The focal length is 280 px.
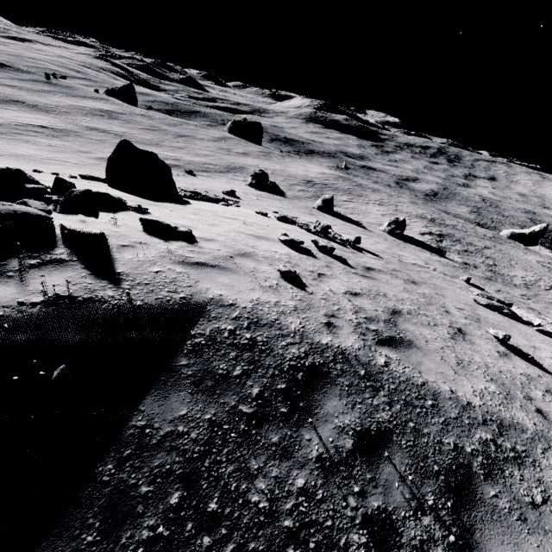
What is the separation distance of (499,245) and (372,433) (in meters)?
52.7

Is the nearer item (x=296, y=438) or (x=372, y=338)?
(x=296, y=438)

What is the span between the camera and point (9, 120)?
42.4 m

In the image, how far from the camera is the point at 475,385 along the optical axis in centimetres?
505

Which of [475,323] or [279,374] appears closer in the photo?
[279,374]

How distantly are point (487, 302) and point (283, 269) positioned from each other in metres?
10.5

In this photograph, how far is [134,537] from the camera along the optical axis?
87.7 inches

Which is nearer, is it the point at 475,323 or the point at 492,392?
the point at 492,392

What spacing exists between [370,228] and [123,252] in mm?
30500

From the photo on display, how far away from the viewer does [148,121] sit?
72688mm

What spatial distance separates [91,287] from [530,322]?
1611 centimetres

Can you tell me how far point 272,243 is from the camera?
30.5 feet

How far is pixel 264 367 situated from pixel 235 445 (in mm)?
1047

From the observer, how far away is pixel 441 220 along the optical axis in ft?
160

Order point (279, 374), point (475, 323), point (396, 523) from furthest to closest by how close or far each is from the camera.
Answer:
1. point (475, 323)
2. point (279, 374)
3. point (396, 523)

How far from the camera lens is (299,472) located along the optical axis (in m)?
2.95

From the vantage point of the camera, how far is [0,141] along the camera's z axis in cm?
3203

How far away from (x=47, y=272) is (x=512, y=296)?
95.0ft

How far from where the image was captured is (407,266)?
53.1ft

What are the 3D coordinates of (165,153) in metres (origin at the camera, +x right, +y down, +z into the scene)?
(-19.11, -21.19, 47.59)

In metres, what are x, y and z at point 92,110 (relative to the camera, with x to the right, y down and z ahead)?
(-44.20, -39.83, 66.56)

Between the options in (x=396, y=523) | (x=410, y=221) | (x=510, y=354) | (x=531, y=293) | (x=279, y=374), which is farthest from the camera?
(x=410, y=221)

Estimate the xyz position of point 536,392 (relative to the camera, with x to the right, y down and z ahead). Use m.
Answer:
(5.37, 2.40, 5.68)
